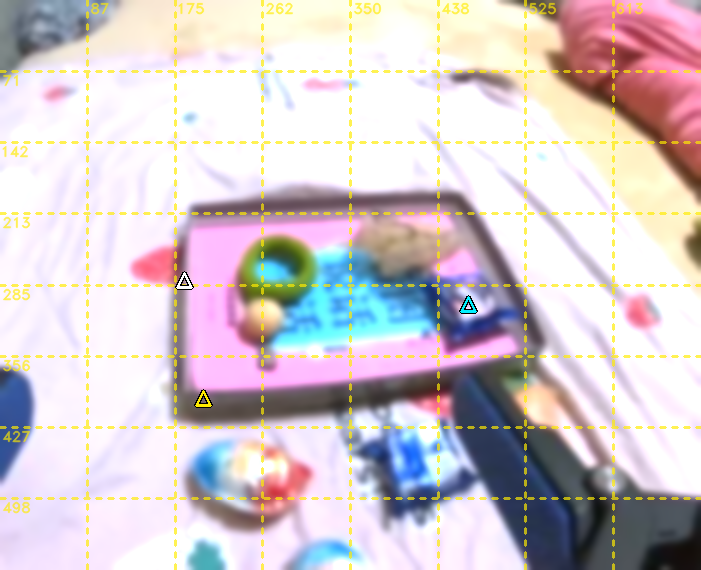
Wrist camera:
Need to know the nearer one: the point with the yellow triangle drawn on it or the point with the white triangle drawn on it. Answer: the point with the yellow triangle drawn on it
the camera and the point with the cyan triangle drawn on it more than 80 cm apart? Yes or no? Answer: no
